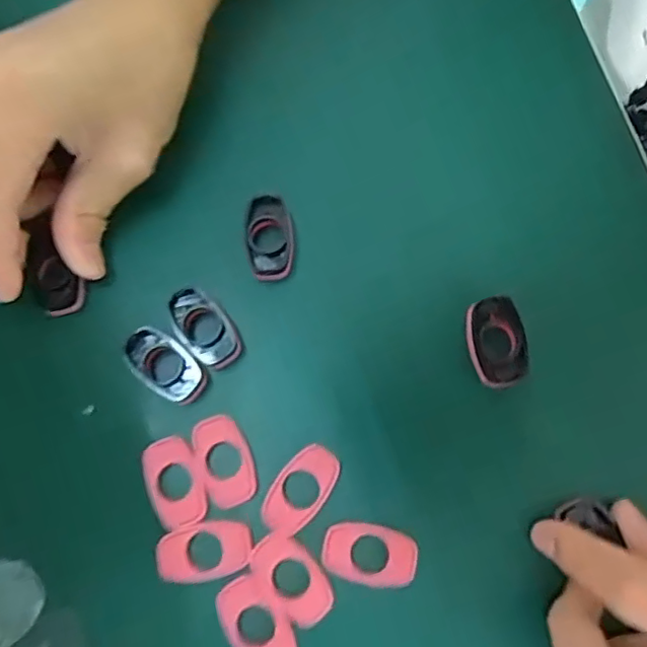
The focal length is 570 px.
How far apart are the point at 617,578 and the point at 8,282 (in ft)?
0.730

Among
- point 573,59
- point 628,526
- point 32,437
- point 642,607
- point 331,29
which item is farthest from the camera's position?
point 573,59

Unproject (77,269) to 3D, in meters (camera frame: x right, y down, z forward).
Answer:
(-0.094, -0.021, 0.219)

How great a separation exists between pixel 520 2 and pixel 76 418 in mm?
322

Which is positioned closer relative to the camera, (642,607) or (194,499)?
(642,607)

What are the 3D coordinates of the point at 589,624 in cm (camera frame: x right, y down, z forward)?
(8.2, 9.2, 17.6)

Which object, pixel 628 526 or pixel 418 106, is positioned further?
pixel 418 106

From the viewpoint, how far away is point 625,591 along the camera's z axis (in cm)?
16.1

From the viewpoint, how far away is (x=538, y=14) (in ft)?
1.086

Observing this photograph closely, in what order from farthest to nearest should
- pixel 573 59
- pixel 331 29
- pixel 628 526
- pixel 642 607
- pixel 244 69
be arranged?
pixel 573 59 > pixel 331 29 > pixel 244 69 > pixel 628 526 > pixel 642 607

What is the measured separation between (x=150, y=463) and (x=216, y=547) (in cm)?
3.8

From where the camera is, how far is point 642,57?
237 millimetres

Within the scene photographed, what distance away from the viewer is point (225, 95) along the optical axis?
0.265m

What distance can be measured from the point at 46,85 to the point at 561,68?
0.295m

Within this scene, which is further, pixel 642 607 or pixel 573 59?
pixel 573 59

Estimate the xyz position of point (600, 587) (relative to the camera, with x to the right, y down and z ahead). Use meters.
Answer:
(0.081, 0.077, 0.167)

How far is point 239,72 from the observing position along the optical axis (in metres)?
0.272

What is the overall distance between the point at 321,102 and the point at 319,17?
45 millimetres

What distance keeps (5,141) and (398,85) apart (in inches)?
9.30

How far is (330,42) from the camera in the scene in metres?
0.313

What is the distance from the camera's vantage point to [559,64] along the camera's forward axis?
345 millimetres

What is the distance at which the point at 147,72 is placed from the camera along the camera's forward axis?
0.202 m

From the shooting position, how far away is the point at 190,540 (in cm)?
20.3
